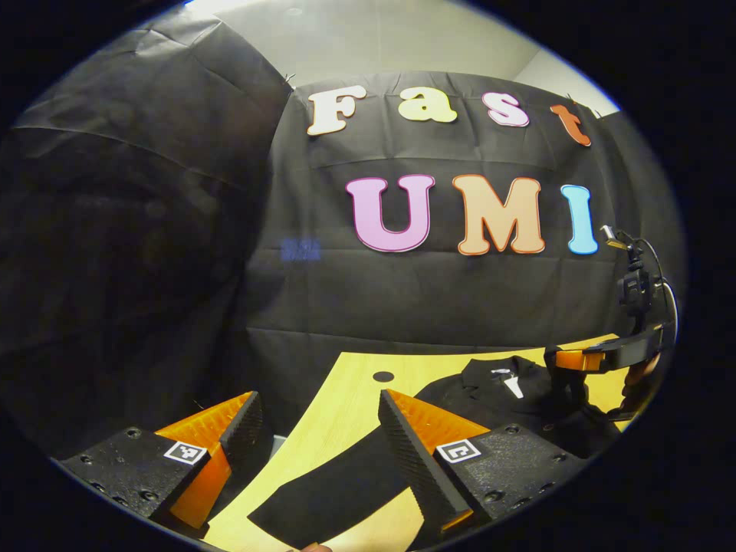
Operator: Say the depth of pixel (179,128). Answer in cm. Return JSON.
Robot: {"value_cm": 30.6}
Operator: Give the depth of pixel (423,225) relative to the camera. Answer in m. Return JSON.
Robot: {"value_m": 0.751}
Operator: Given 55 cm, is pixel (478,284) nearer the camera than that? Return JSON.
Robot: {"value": false}
